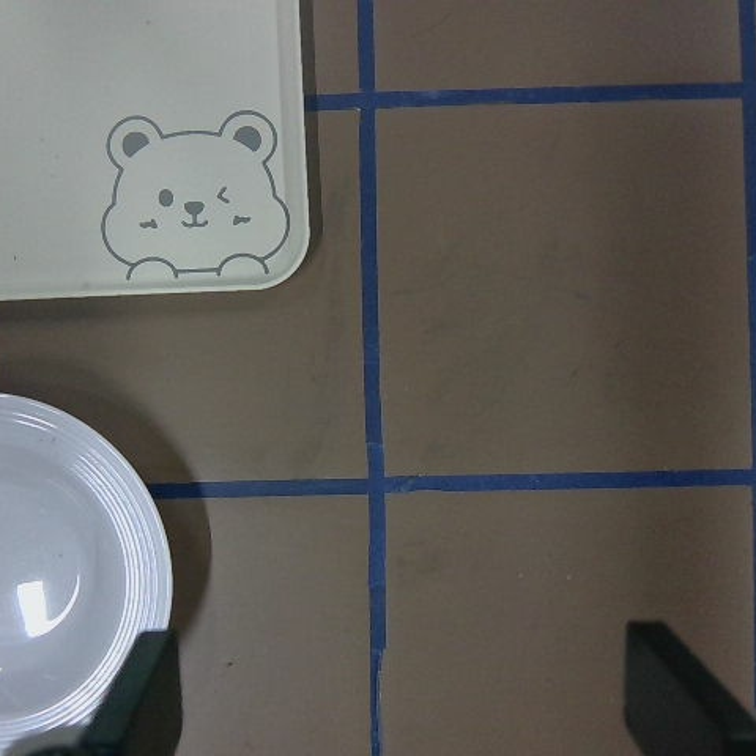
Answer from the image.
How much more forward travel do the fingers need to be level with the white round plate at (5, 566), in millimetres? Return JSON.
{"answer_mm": 284}
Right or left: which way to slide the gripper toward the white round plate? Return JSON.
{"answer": "left"}
